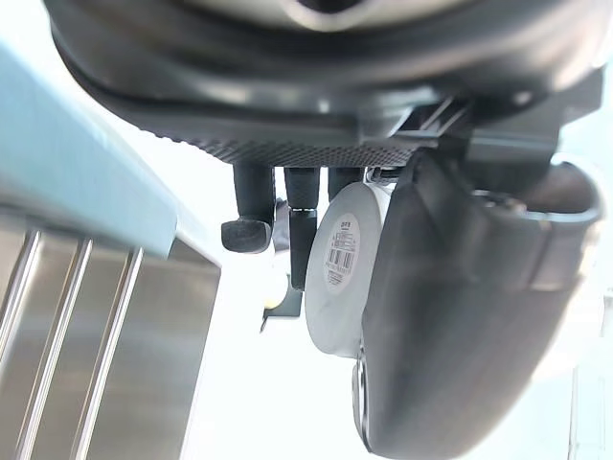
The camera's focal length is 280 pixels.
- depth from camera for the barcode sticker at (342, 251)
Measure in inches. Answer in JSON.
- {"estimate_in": 3.7}
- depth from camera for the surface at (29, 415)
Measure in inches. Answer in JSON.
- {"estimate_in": 4.8}
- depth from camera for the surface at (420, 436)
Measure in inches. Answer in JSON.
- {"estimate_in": 2.4}
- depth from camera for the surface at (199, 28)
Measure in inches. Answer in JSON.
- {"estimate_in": 1.5}
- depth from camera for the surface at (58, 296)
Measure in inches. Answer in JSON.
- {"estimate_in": 5.1}
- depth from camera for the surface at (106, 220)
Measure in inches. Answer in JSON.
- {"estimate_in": 4.7}
